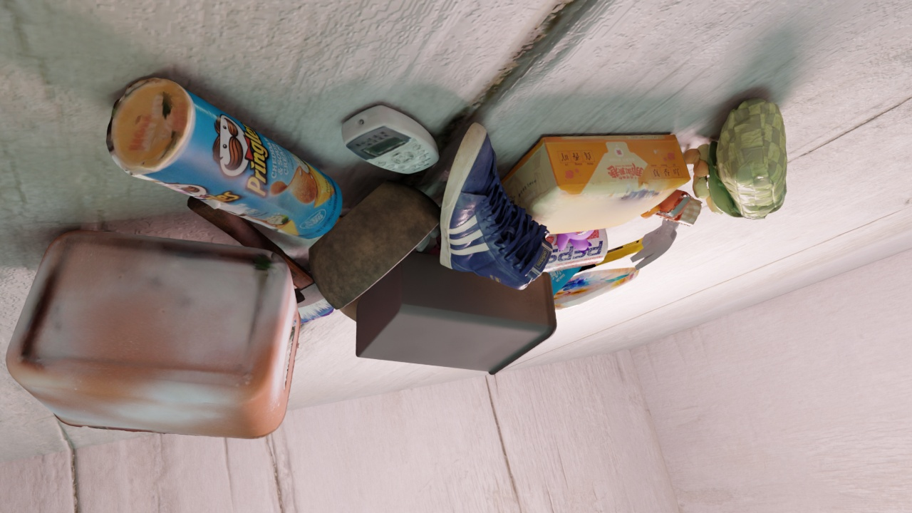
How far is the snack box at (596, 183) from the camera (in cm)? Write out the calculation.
Edge pixels: (502, 184), (690, 179)
Physical span across the line of sight ≈ 23.3 cm
Span in the image = sqrt((690 - 502)^2 + (184 - 179)^2) = 188 px
Focal length ≈ 650 px
Distance = focal length * physical span / span in the image = 650 * 23.3 / 188 = 80.6 cm
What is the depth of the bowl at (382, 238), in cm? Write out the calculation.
Edge pixels: (318, 289), (427, 196)
Physical span across the line of sight ≈ 15.9 cm
Span in the image = sqrt((427 - 318)^2 + (289 - 196)^2) = 143 px
Distance = focal length * physical span / span in the image = 650 * 15.9 / 143 = 72.3 cm
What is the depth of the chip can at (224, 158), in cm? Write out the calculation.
Edge pixels: (111, 114), (341, 204)
Physical span across the line of sight ≈ 21.6 cm
Span in the image = sqrt((341 - 111)^2 + (204 - 114)^2) = 247 px
Distance = focal length * physical span / span in the image = 650 * 21.6 / 247 = 56.8 cm
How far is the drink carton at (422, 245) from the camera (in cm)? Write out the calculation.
Edge pixels: (339, 221), (440, 234)
Physical span across the line of sight ≈ 13.3 cm
Span in the image = sqrt((440 - 339)^2 + (234 - 221)^2) = 102 px
Distance = focal length * physical span / span in the image = 650 * 13.3 / 102 = 84.8 cm
